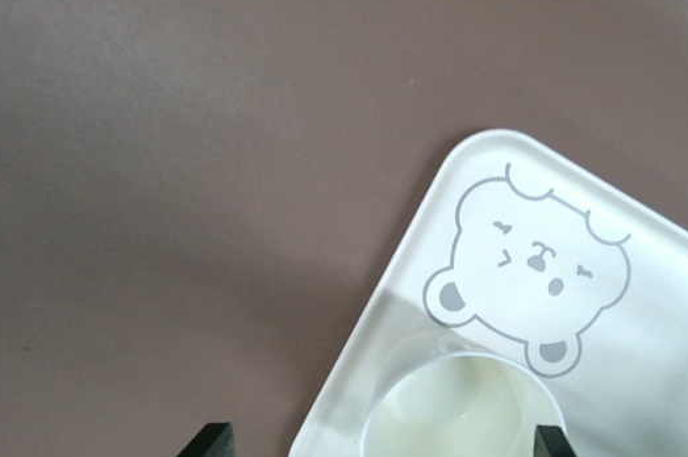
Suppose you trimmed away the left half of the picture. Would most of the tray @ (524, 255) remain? yes
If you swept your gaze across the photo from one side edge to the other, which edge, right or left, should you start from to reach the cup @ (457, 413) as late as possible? left
